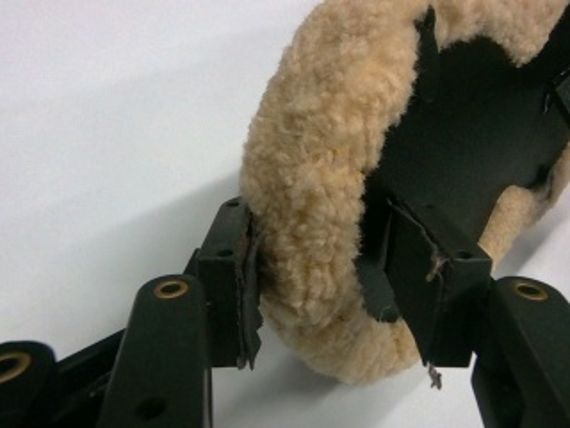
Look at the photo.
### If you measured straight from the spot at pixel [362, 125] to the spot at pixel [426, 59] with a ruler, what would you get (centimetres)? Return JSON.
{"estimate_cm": 2.5}

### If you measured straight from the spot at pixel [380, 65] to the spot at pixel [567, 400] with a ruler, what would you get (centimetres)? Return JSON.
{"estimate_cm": 6.5}

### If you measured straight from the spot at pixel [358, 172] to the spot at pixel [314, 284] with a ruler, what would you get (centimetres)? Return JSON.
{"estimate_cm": 2.7}

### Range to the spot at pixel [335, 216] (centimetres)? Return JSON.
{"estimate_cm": 8.3}

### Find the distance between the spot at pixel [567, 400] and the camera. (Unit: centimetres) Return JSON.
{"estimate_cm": 4.7}

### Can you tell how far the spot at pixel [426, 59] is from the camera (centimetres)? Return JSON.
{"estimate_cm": 8.8}

